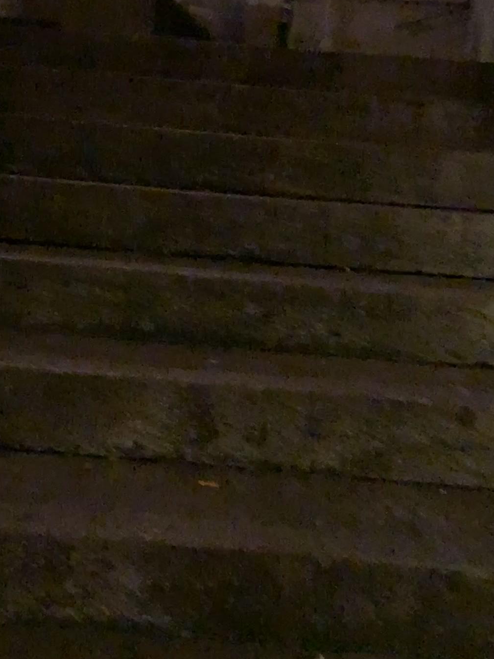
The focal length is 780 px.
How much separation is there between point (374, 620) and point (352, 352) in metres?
0.65

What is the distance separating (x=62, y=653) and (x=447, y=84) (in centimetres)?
247

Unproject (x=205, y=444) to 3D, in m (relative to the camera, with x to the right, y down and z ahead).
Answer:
(-0.08, 0.22, 1.47)

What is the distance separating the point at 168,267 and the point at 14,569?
0.79m

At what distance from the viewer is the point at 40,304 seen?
173 cm

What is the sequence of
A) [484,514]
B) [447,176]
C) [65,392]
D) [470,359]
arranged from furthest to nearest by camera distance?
1. [447,176]
2. [470,359]
3. [65,392]
4. [484,514]

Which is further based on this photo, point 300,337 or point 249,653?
point 300,337

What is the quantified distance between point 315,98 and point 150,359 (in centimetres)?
145

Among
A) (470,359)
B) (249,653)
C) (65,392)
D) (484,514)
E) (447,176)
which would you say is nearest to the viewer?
(249,653)

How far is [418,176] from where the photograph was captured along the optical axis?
2.36 meters

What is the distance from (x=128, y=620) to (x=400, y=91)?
2223 mm

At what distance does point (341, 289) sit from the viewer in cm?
183

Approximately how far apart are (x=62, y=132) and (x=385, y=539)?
5.41 ft

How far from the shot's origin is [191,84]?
2699 mm

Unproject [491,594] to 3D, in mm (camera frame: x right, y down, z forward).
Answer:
(376, 407, 1198)

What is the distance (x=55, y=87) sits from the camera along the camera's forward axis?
2.62 meters

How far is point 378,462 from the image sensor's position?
4.83 feet

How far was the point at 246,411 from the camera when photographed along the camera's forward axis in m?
1.46

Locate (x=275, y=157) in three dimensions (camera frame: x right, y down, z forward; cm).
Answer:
(8, -51, 230)

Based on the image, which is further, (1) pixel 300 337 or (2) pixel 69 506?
(1) pixel 300 337

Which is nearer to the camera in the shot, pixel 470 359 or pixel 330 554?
pixel 330 554

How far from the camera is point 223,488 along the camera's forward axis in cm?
138

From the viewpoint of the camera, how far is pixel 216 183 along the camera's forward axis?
2.18m
